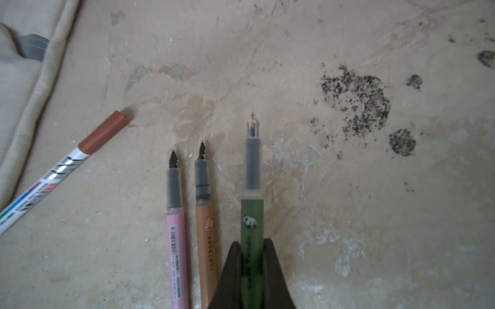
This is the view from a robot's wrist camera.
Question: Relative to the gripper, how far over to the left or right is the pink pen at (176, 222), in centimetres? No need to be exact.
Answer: 5 cm to the left

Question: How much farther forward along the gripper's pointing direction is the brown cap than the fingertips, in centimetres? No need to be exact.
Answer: 7 cm

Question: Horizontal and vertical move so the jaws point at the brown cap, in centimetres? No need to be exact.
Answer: 10 cm to the left / 4 cm up

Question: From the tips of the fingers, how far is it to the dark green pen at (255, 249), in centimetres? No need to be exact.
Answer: 2 cm

